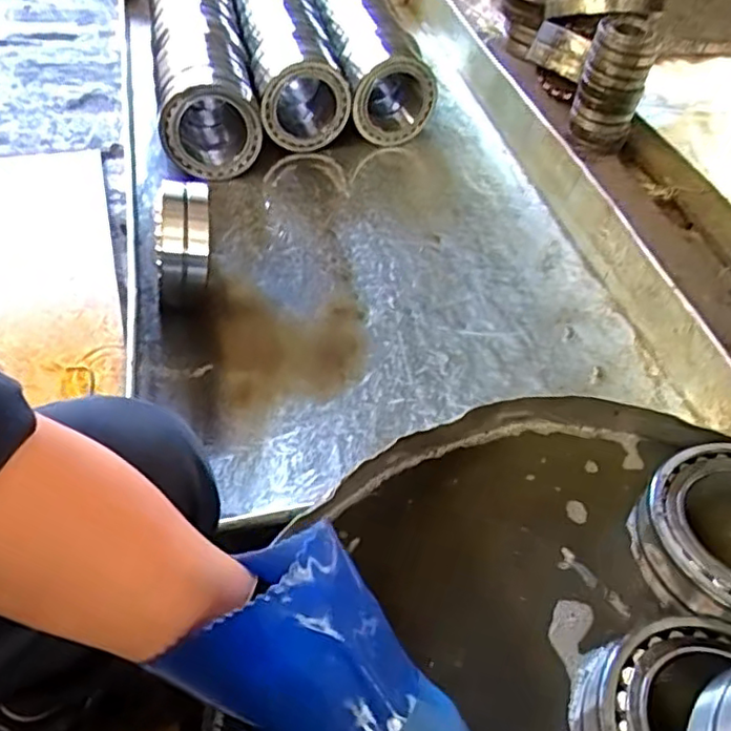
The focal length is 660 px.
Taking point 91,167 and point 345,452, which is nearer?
point 345,452

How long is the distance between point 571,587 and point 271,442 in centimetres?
42.2

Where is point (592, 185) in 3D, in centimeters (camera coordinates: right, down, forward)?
(34.6, -27.2, 102.1)

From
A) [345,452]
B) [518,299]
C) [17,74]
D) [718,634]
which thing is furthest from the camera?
[17,74]

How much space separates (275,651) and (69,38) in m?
1.662

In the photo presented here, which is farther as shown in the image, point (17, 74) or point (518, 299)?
point (17, 74)

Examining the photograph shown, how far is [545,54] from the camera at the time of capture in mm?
1271

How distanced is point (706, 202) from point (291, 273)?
76.9 centimetres

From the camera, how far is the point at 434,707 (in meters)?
0.342

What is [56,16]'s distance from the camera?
162.0cm

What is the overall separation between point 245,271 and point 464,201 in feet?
1.307

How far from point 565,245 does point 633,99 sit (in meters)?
0.332

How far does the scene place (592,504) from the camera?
544 millimetres

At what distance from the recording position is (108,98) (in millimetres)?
1429

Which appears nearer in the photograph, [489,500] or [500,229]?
[489,500]

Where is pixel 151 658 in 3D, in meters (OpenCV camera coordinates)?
(-0.105, 0.144, 0.319)

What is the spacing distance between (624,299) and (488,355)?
222 millimetres

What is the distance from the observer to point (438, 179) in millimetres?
1183

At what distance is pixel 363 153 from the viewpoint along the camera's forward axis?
3.915 feet

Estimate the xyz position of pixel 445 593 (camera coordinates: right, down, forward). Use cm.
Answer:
(6.0, 17.1, 48.4)

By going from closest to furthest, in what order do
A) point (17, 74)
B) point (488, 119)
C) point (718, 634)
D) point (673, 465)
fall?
1. point (718, 634)
2. point (673, 465)
3. point (488, 119)
4. point (17, 74)

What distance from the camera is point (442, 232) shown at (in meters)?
1.063

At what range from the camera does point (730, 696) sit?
387mm
